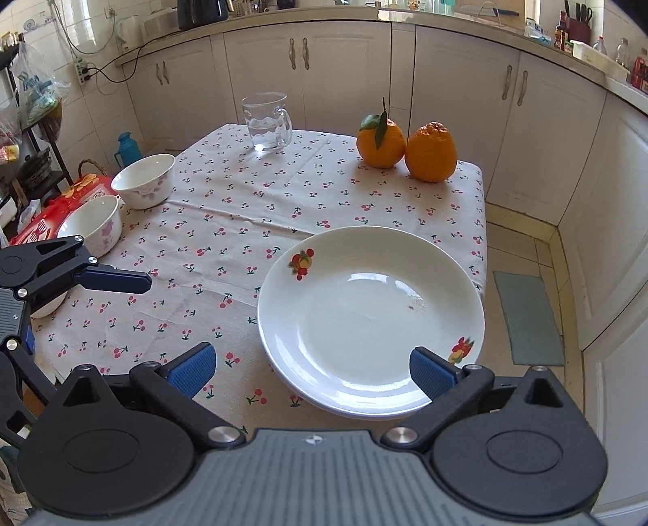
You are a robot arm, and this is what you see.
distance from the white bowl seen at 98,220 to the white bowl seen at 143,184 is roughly 0.10 metres
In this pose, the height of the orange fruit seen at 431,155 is 0.08 metres.
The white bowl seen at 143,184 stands 0.06 metres high.
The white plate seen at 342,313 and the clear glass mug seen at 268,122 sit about 0.37 metres from each other.
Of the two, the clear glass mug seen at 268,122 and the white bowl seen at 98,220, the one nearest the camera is the white bowl.
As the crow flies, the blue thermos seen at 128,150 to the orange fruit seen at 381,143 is 1.64 metres.
